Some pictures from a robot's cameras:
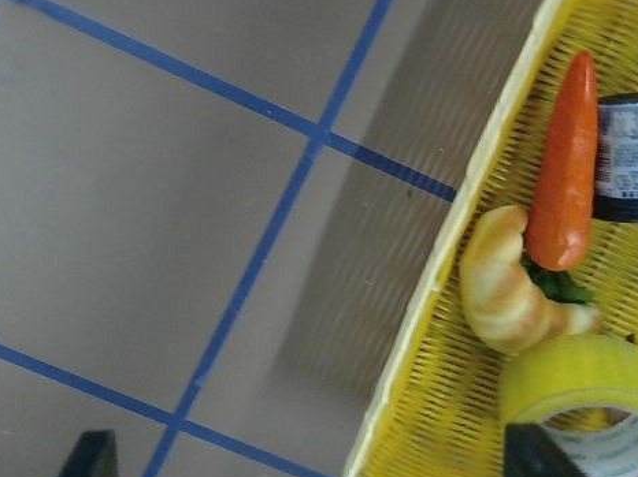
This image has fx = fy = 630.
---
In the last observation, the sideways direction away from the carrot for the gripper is left.
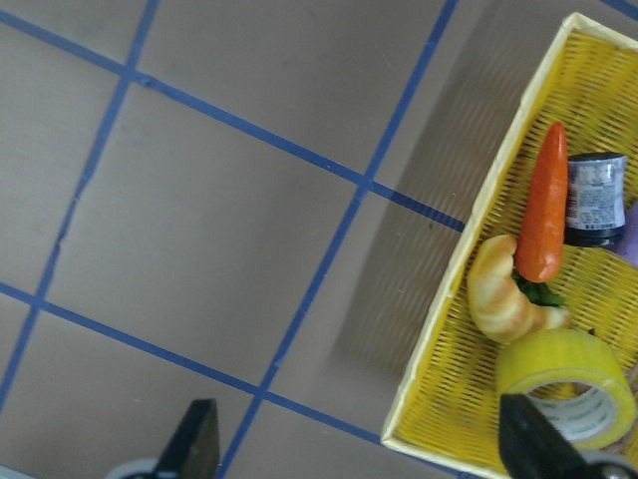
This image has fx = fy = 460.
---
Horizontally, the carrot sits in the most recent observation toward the right.
